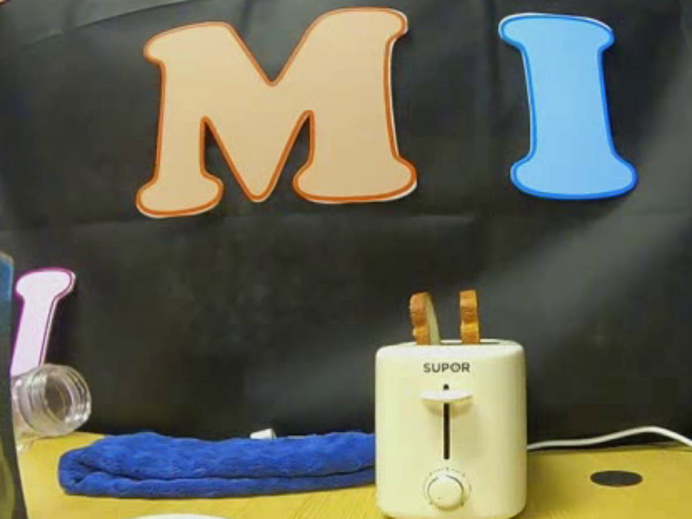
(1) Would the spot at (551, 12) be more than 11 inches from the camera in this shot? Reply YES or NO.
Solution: YES
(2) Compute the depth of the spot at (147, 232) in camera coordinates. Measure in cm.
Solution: 74.5 centimetres
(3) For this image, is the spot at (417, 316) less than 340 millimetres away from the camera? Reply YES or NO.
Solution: NO
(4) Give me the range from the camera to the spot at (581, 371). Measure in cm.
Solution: 59.5 centimetres
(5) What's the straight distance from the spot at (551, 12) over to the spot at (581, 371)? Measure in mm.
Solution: 587 millimetres
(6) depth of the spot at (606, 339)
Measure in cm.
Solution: 58.6 centimetres
